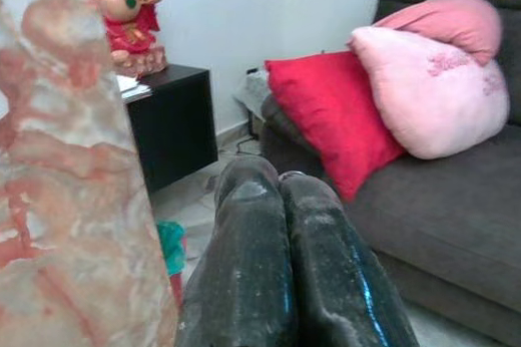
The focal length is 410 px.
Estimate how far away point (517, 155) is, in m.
0.885
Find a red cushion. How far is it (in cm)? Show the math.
Pixel: (322, 90)
Opposite edges: (302, 134), (370, 89)
Size in the image = √((370 − 302)² + (134 − 89)²) = 82 px
True size ≈ 18.5 cm
Distance = focal length × true size / size in the image = 410 × 18.5 / 82 = 92.5 cm
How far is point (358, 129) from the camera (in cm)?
86.9
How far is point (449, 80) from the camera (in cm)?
83.6
